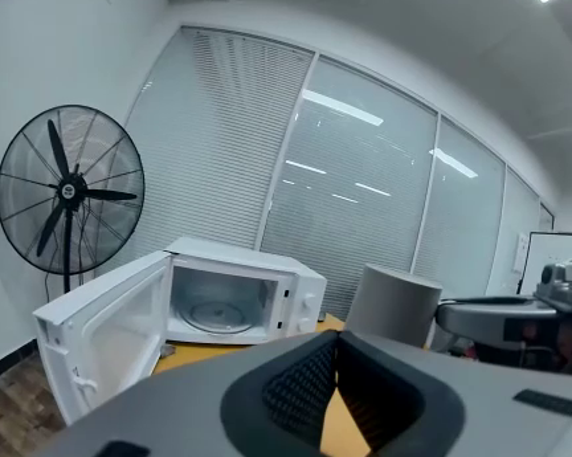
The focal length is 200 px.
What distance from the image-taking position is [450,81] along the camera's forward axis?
4.180 feet

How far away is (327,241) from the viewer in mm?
1208

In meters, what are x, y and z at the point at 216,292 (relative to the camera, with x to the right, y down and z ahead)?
(-0.260, 0.229, 0.722)

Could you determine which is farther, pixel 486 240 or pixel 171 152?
pixel 486 240

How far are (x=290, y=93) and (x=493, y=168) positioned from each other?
6.761 feet

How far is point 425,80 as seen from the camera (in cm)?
125.8

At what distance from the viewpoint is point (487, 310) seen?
0.099 m

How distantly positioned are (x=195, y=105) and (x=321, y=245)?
1.183 metres

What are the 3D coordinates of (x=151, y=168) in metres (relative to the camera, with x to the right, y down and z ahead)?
(-0.822, -0.356, 1.135)

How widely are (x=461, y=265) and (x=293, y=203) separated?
152.9 cm

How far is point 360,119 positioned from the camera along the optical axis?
1212 mm

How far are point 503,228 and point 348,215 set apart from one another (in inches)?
73.21

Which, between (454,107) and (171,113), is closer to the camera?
(171,113)

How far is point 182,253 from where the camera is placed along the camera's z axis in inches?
18.74

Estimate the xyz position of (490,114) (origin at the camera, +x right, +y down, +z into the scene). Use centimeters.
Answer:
(214.0, -132.5, 130.3)

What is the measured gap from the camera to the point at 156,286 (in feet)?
1.318

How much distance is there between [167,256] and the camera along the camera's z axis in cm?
43.4

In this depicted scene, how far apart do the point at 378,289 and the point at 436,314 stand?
0.066 meters

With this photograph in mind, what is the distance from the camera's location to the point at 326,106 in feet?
3.922

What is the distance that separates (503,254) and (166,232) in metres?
3.011
